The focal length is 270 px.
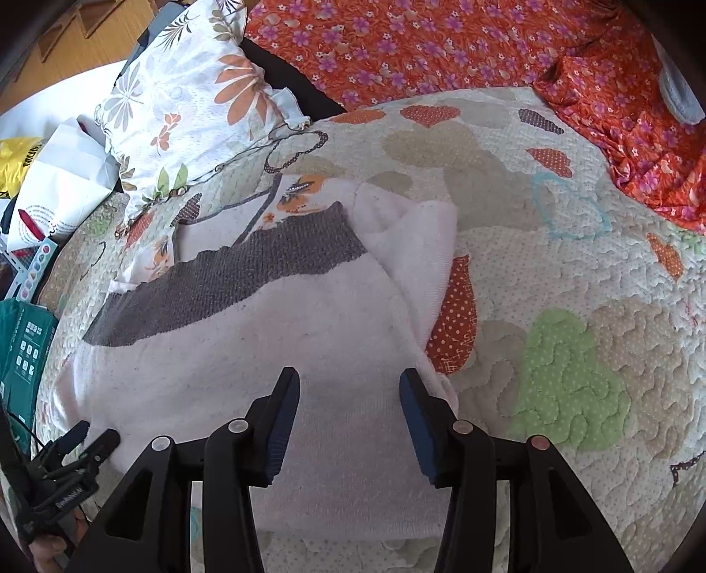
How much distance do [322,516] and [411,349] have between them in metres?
0.096

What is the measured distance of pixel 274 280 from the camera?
0.591 feet

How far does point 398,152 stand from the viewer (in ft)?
0.892

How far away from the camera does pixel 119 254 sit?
15.00 inches

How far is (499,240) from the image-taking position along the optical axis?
0.604 ft

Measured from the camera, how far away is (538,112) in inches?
10.52

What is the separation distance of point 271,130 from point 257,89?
8.4 centimetres

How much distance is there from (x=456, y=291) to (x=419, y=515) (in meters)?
0.137

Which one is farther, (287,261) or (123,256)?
(123,256)

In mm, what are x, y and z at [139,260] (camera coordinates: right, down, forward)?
(-319, -66, 320)

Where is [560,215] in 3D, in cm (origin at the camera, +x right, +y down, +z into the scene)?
(19.2, -8.0, 18.2)

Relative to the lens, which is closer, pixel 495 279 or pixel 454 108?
pixel 495 279

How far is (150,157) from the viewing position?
1.186 ft

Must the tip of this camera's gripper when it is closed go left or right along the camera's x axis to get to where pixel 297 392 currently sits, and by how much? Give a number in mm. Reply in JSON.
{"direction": "left", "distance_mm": 23}

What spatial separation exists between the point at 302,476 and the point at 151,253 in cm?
37.8

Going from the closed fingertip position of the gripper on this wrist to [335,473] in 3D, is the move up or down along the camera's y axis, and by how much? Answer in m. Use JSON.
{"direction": "down", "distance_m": 0.045}

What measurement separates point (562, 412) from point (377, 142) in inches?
13.07

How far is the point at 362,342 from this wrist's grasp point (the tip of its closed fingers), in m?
0.021

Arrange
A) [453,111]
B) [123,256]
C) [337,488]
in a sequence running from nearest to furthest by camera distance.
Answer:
[337,488] < [453,111] < [123,256]

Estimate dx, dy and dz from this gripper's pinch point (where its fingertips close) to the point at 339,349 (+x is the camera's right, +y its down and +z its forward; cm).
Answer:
(-0.6, -1.2, 1.4)

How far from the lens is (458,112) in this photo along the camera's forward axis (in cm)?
29.5

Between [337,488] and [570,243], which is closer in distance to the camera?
[337,488]

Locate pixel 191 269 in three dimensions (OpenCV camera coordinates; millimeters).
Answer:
(-146, -32, 220)

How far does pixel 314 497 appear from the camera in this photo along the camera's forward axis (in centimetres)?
10.6

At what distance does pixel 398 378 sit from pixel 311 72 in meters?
0.527

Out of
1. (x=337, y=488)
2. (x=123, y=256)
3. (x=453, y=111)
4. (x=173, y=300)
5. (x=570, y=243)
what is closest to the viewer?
(x=337, y=488)

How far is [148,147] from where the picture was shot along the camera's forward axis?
35.2 cm
